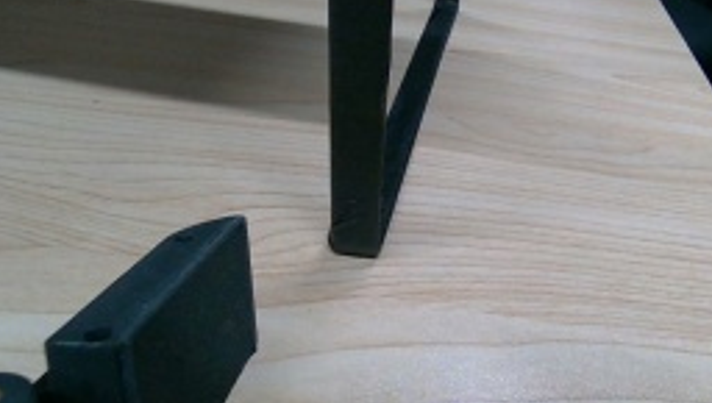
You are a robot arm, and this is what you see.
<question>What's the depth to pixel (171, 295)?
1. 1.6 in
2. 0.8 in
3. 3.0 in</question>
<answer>3</answer>
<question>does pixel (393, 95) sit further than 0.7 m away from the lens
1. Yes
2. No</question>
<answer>2</answer>
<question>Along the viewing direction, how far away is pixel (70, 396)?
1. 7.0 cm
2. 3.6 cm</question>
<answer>1</answer>
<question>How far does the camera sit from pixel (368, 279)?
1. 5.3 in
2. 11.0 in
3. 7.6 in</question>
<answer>3</answer>
